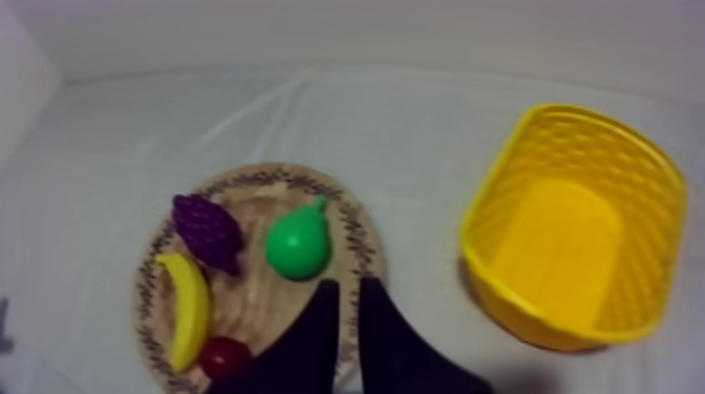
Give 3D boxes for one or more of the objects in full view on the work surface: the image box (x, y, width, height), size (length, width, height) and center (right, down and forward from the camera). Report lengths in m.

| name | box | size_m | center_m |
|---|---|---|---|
| yellow plastic basket | [460, 105, 226, 246] | [0.224, 0.185, 0.110] | [0.207, 0.033, 0.335] |

